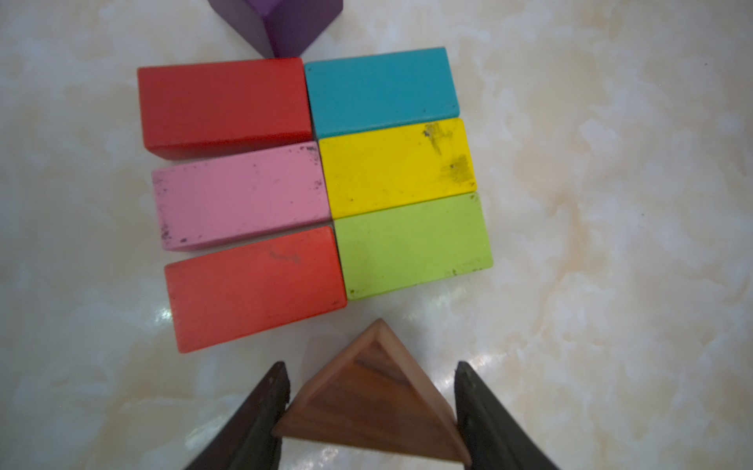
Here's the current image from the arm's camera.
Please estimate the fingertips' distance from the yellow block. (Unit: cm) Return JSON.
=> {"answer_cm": 7}
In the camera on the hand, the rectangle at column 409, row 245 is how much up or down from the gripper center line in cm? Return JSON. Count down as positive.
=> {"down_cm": -4}
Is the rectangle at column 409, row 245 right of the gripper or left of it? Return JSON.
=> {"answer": "right"}
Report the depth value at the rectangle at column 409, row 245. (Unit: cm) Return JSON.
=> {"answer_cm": 10}
